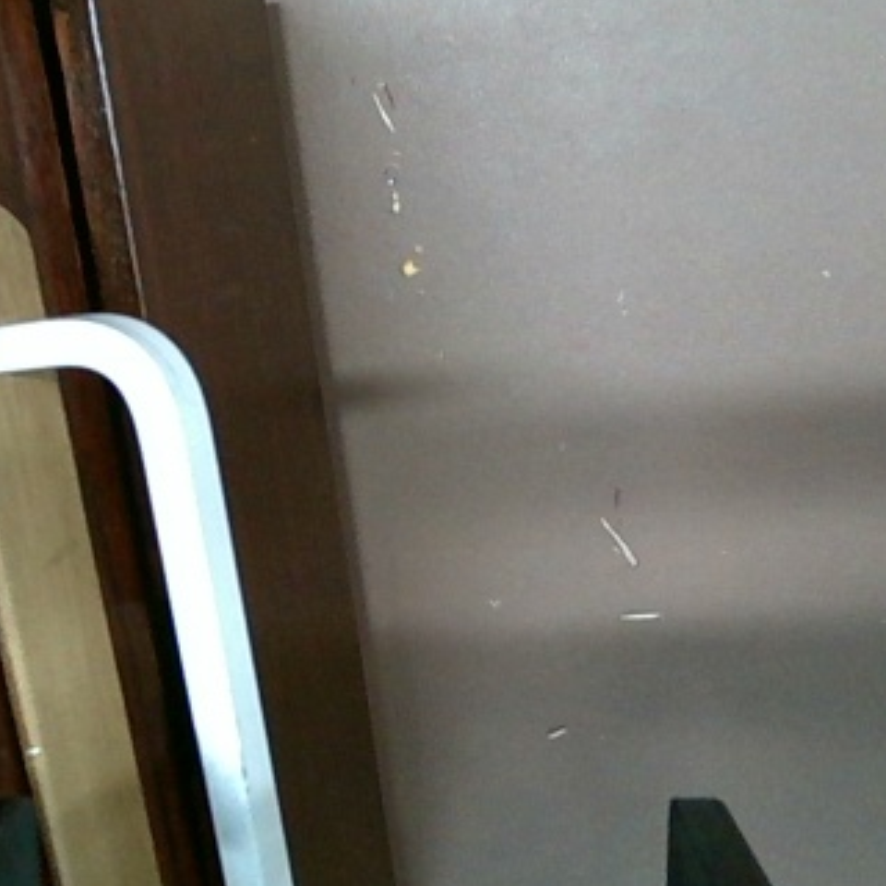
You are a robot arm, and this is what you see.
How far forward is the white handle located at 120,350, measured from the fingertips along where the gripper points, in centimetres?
1.0 centimetres.
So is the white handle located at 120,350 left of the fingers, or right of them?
Left.
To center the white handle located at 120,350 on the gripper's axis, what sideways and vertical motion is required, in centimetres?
3.7 centimetres left / 7.2 centimetres up.
